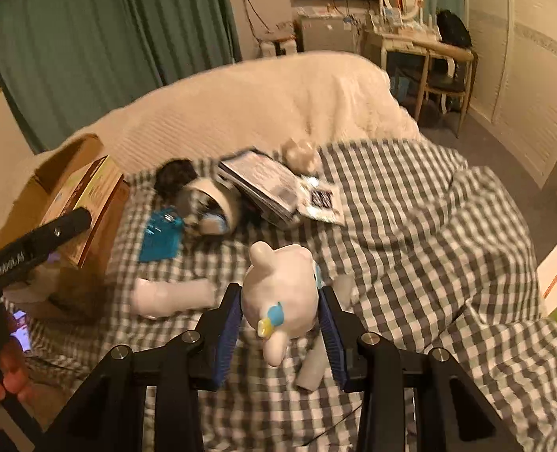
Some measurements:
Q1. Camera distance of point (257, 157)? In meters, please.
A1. About 0.317 m.

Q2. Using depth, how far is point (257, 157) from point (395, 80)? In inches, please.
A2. About 76.0 in.

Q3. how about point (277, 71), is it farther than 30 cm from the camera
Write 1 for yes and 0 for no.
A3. 1

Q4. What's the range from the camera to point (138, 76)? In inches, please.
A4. About 62.9 in.

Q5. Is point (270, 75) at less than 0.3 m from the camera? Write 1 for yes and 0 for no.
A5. 0

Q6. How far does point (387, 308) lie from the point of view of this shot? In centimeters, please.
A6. About 21.3 cm.

